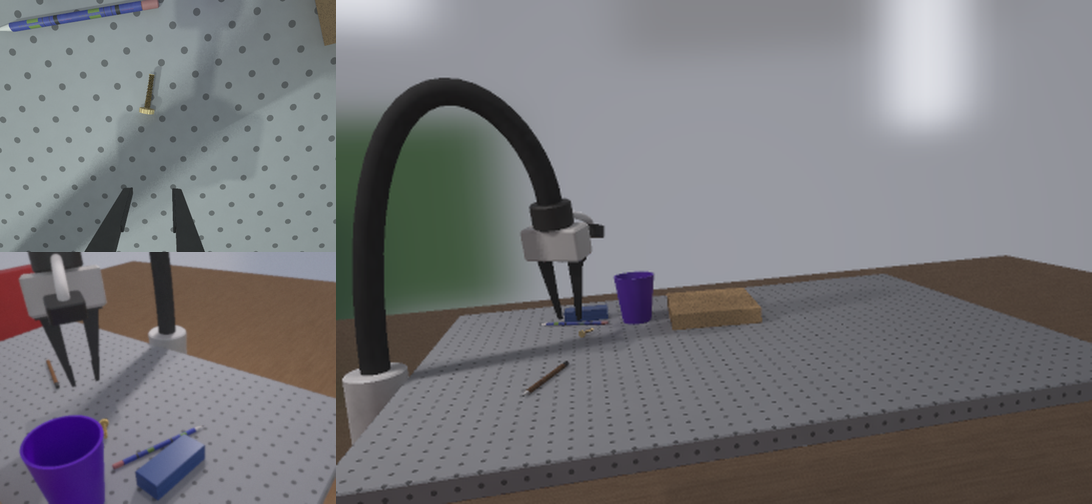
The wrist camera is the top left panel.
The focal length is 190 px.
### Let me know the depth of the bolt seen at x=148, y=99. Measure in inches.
7.0 inches.

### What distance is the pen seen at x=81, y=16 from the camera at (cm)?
16.4 centimeters.

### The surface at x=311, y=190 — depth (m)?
0.205 meters.

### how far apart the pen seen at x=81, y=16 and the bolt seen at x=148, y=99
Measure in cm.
9.0 centimeters.

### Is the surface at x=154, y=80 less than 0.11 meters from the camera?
No.

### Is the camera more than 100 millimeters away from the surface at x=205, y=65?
Yes.

